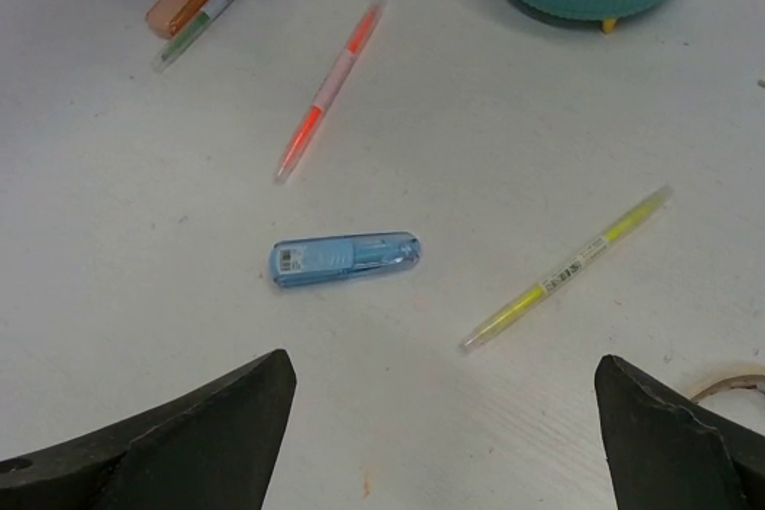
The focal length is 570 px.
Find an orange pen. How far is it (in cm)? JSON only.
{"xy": [357, 41], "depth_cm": 38.6}
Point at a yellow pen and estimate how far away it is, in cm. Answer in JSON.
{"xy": [649, 206], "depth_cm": 33.6}
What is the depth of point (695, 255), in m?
0.325
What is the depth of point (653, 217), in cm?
33.5
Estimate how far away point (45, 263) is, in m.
0.346
